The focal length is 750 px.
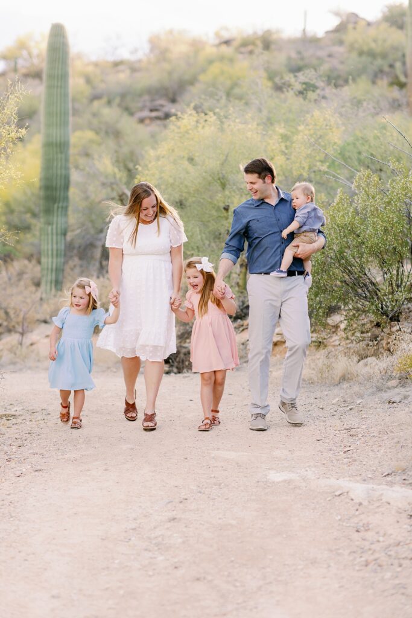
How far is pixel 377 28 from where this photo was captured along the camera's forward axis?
33875mm

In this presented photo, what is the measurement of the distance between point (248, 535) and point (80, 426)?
2.70 metres

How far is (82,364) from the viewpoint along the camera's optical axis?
6059 mm

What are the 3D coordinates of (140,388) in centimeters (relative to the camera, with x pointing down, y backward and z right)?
(93, -880, -76)

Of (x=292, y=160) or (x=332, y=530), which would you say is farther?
(x=292, y=160)

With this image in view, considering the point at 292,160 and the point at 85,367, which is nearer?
the point at 85,367

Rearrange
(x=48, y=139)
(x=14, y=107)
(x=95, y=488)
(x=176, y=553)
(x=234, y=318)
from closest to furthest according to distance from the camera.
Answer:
(x=176, y=553)
(x=95, y=488)
(x=14, y=107)
(x=234, y=318)
(x=48, y=139)

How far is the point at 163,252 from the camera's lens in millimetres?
5883

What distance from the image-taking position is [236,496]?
4.23 meters

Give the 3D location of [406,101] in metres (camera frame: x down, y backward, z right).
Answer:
(-6.49, -23.48, 6.27)

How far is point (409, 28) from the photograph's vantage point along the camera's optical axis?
14.7 metres

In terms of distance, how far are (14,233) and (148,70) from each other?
18.4 meters

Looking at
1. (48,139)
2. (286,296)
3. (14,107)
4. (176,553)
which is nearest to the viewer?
(176,553)

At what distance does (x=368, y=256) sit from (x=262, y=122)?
8.50 meters

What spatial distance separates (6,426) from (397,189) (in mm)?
4637

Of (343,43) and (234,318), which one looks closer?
(234,318)

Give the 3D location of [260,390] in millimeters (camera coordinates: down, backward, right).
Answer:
(619, -5738, 419)

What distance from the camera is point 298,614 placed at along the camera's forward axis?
9.84 feet

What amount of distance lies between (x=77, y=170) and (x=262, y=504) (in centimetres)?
1880

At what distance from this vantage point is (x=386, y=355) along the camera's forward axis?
7.96 meters

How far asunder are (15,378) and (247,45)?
32224mm

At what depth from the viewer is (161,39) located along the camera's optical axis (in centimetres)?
4028

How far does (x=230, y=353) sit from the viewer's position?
5910 millimetres
